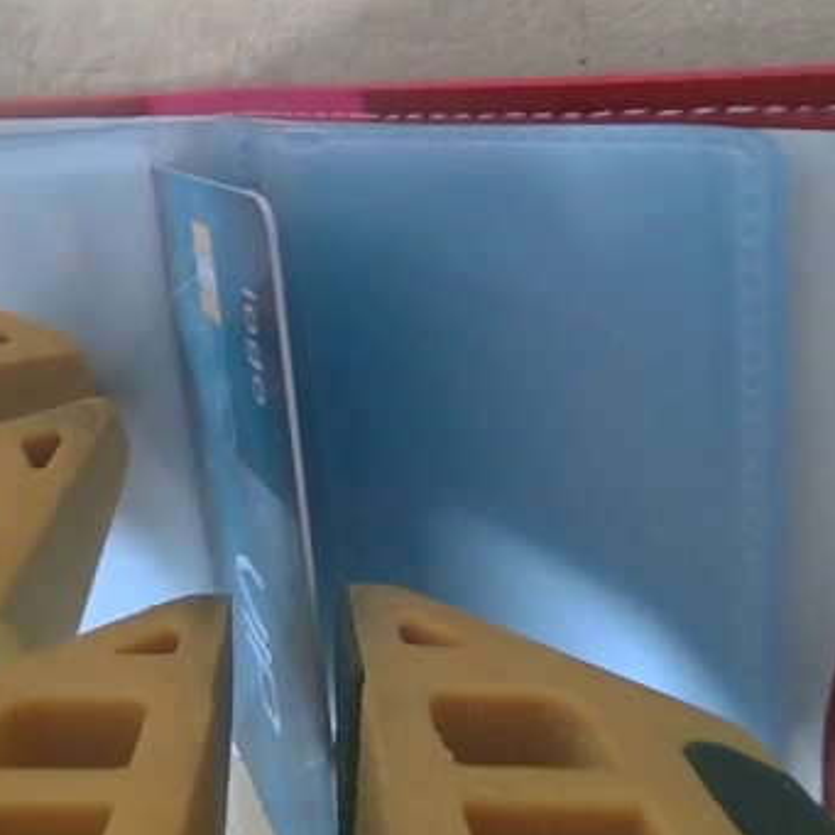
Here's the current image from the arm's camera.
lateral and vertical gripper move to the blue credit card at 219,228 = 0.009m left; 0.025m up.
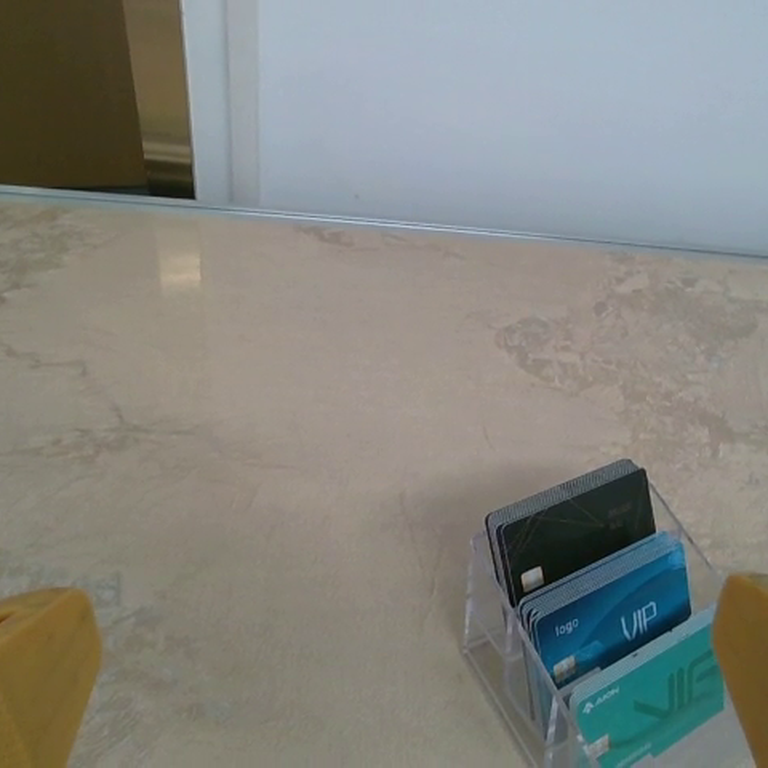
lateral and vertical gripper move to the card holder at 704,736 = 0.139m right; 0.195m down.
